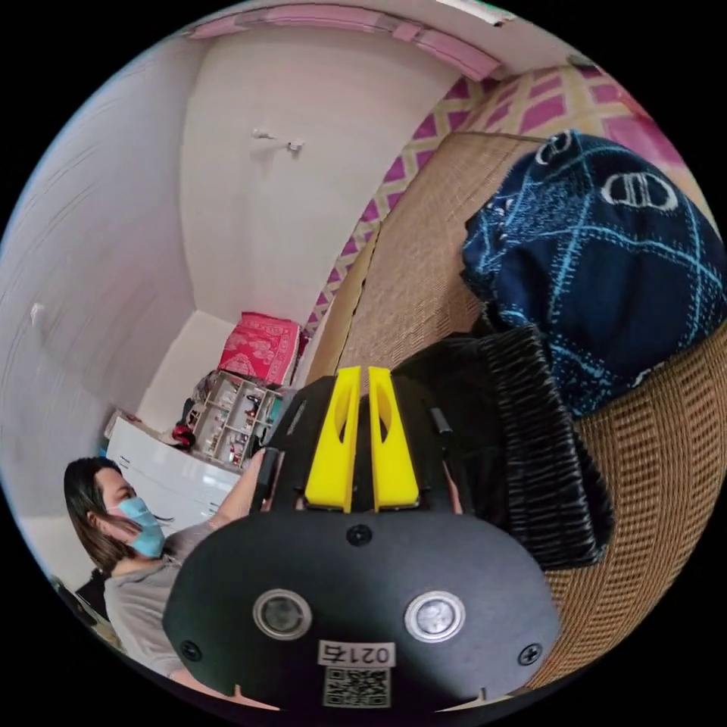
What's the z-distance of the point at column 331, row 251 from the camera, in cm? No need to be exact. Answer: 277 cm
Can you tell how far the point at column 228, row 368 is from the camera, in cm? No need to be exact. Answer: 383 cm
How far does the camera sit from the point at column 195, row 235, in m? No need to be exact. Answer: 2.58 m
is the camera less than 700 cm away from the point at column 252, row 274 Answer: yes
